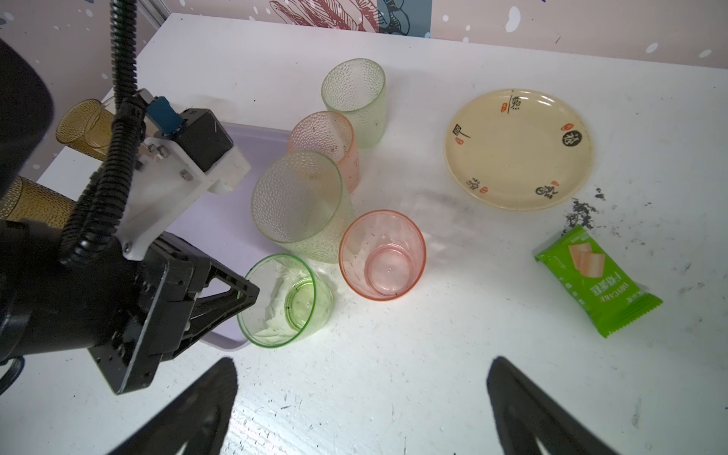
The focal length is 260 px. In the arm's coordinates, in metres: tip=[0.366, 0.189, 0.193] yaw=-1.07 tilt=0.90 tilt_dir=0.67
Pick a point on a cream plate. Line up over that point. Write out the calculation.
Cream plate: pixel (518, 150)
Where the gripper would land: (399, 351)
Offset right in the image ≈ 0.154 m
Offset up in the image ≈ 0.200 m
Image right, in the arm's axes = (cos(yaw), sin(yaw)) = (cos(-1.07), sin(-1.07)) = (0.480, -0.877)
Image up, in the arm's axes = (-sin(yaw), cos(yaw)) = (0.877, 0.480)
Move = offset right × image right + offset up × image up = 0.154 × (0.480, -0.877) + 0.200 × (0.877, 0.480) = (0.249, -0.039) m
New position = tip + move = (0.366, 0.189) + (0.249, -0.039) = (0.615, 0.150) m
Distance to move = √(0.249² + (-0.039)²) = 0.252 m
Lined up already (within 0.02 m)? 0.252 ≥ 0.02, so no
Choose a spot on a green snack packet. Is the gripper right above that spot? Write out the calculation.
Green snack packet: pixel (594, 280)
Where the gripper would land: (399, 351)
Offset right in the image ≈ 0.179 m
Offset up in the image ≈ 0.054 m
Image right, in the arm's axes = (cos(yaw), sin(yaw)) = (cos(-1.07), sin(-1.07)) = (0.480, -0.877)
Image up, in the arm's axes = (-sin(yaw), cos(yaw)) = (0.877, 0.480)
Move = offset right × image right + offset up × image up = 0.179 × (0.480, -0.877) + 0.054 × (0.877, 0.480) = (0.133, -0.131) m
New position = tip + move = (0.366, 0.189) + (0.133, -0.131) = (0.499, 0.058) m
Distance to move = √(0.133² + (-0.131)²) = 0.187 m
Lined up (within 0.02 m)? 0.187 ≥ 0.02, so no
